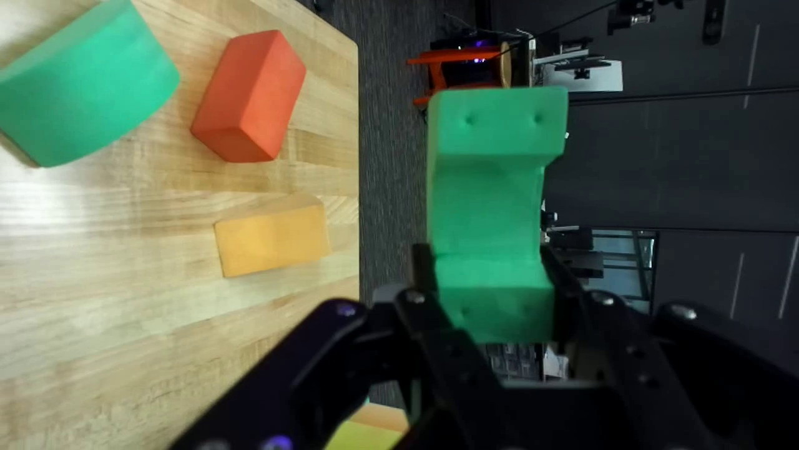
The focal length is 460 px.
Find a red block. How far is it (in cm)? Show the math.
Pixel: (249, 97)
Opposite edges: (226, 161), (276, 30)
Apparent size = √((276 − 226)² + (161 − 30)²) = 140 px
Actual size ≈ 8.5 cm
Distance = focal length × actual size / apparent size = 460 × 8.5 / 140 = 27.9 cm
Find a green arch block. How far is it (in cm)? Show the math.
Pixel: (493, 206)
Opposite edges: (493, 343), (498, 88)
Apparent size = √((498 − 493)² + (343 − 88)²) = 255 px
Actual size ≈ 7.9 cm
Distance = focal length × actual size / apparent size = 460 × 7.9 / 255 = 14.3 cm
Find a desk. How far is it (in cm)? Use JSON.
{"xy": [125, 349], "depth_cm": 23.1}
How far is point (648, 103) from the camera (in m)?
4.254
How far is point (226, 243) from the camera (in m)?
0.288
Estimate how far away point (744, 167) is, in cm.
416.7
